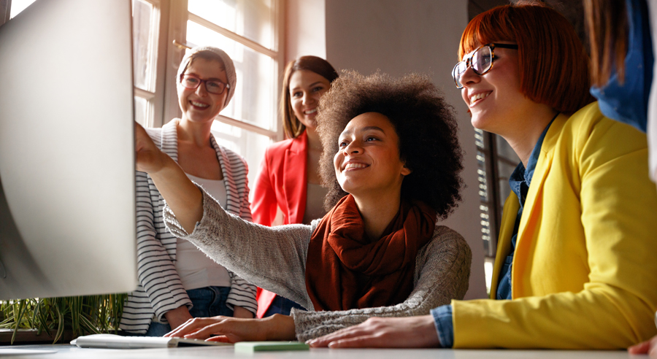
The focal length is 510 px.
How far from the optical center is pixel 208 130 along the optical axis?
2.12 metres

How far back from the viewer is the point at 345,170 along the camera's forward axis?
5.33ft

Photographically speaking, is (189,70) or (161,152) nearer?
(161,152)

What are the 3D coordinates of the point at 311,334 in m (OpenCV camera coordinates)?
(-0.04, 0.34, 1.11)

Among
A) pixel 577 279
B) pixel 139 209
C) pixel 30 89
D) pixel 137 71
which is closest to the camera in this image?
pixel 30 89

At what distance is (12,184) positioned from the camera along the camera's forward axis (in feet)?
2.55

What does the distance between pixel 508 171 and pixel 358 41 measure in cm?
293

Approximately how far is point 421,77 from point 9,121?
148 centimetres

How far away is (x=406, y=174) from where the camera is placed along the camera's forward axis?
179 cm

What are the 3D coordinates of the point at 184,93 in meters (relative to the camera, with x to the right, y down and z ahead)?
(-0.57, -0.34, 2.04)

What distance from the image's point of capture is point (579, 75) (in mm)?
1262

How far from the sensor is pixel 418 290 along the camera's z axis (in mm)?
1275

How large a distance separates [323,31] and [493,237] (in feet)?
8.85

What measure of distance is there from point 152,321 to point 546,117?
52.9 inches

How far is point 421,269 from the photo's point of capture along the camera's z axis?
4.71 feet

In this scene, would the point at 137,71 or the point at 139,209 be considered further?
the point at 137,71

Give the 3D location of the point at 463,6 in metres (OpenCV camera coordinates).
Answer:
(1.13, -1.44, 4.30)

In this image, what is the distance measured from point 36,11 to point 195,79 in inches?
50.1

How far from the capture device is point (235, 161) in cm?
213

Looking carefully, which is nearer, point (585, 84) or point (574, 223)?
point (574, 223)

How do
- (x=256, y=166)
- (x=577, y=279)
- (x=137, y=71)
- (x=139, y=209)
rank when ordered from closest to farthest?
(x=577, y=279)
(x=139, y=209)
(x=137, y=71)
(x=256, y=166)

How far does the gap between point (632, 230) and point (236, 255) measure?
0.97 metres

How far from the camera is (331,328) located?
1114mm
